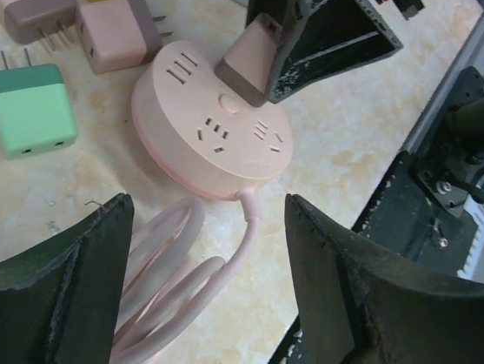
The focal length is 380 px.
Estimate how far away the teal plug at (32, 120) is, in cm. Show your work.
True size ≈ 4.7 cm
Endpoints: (19, 68), (41, 152)
Apparent size = √((41 − 19)² + (152 − 68)²) = 87 px
Depth = focal length × true size ÷ apparent size = 380 × 4.7 ÷ 87 = 20.5 cm
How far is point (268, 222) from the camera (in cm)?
28.3
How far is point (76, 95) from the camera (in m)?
0.24
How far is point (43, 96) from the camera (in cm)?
20.8
